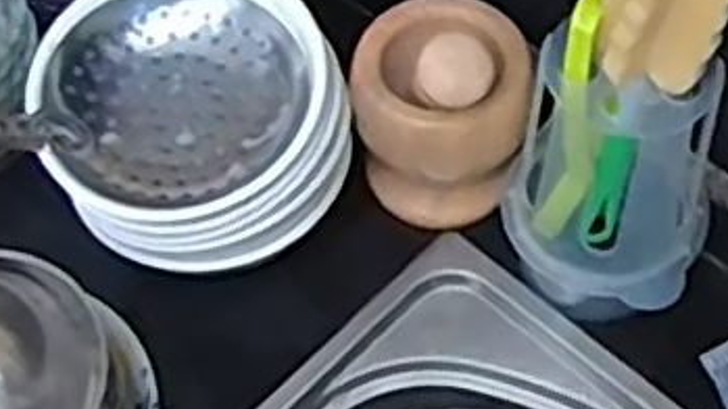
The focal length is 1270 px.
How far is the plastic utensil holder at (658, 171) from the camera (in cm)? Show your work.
Opposite edges: (639, 80), (580, 320)
Physical span ~ 13.1 cm
Span in the image = sqrt((639 - 580)**2 + (320 - 80)**2) = 247 px
Depth = focal length * physical span / span in the image = 1270 * 13.1 / 247 = 67.4 cm
